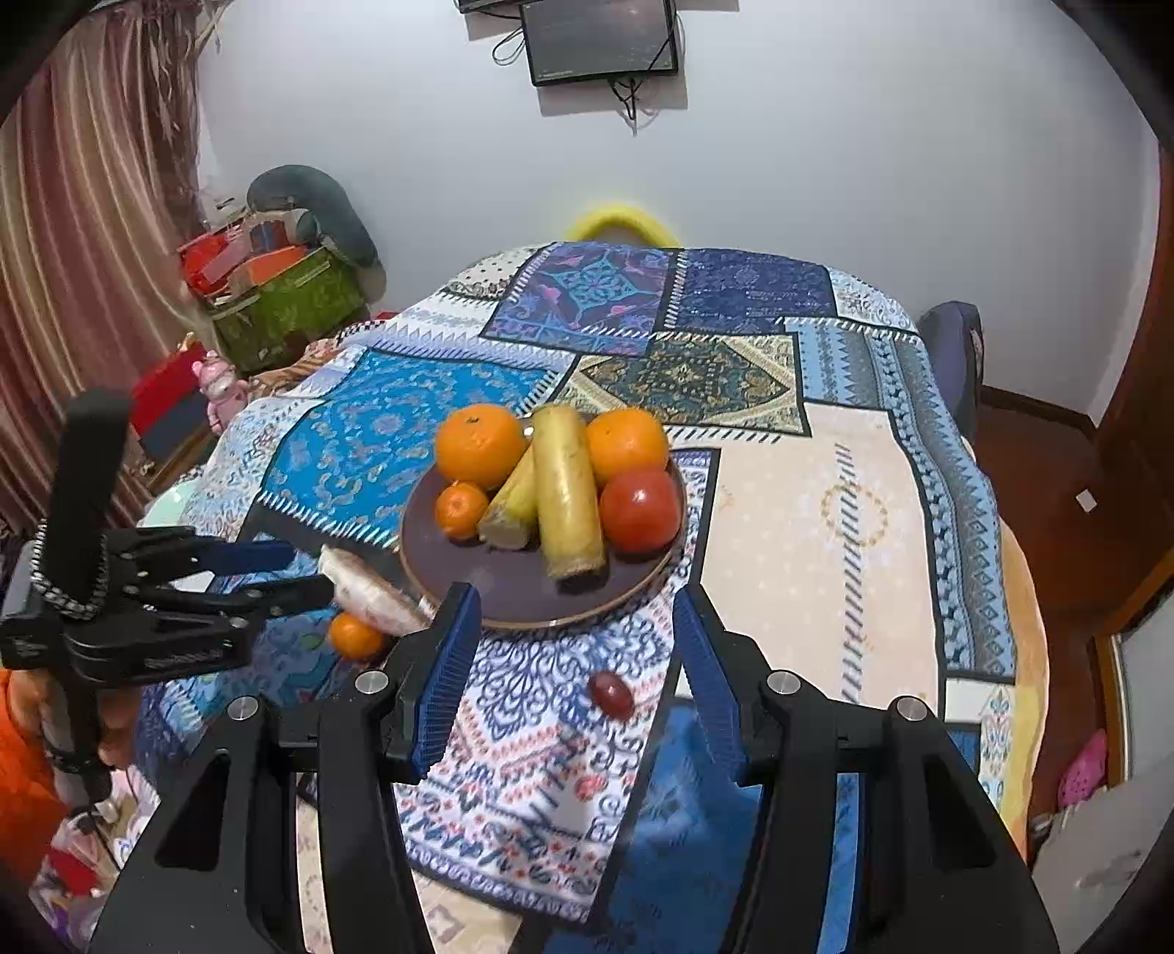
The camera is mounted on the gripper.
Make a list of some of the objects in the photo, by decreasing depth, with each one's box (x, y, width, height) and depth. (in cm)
- pink plush toy: [192, 351, 57, 84], 78.9 cm
- orange fruit: [434, 404, 93, 87], 30.4 cm
- orange fruit: [434, 482, 55, 59], 29.1 cm
- orange fruit: [586, 407, 83, 80], 28.6 cm
- yellow corn cob: [478, 449, 60, 101], 27.4 cm
- brown plate: [400, 460, 288, 170], 27.2 cm
- yellow corn cob: [531, 405, 75, 175], 25.0 cm
- red tomato: [599, 469, 83, 86], 24.9 cm
- orange fruit: [327, 612, 58, 49], 23.9 cm
- red date: [587, 671, 48, 50], 21.5 cm

